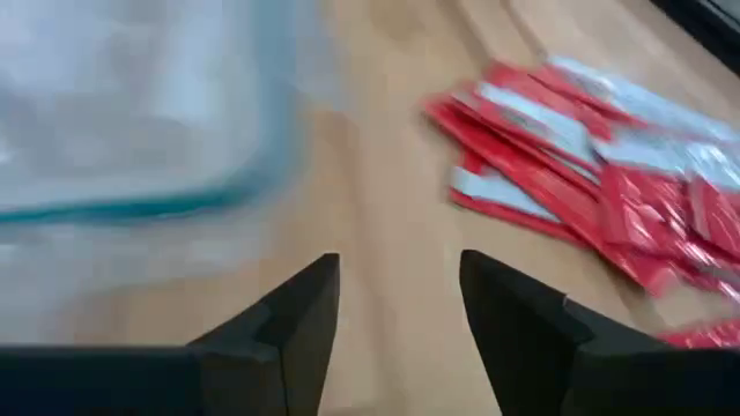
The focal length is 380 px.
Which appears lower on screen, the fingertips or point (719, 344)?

Point (719, 344).

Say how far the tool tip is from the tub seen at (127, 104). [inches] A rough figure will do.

Approx. 8 in.

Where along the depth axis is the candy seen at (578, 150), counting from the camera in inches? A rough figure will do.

Approx. 8 in.

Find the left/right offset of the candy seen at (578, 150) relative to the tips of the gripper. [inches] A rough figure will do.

Right by 4 in.

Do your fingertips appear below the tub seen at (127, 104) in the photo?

Yes.

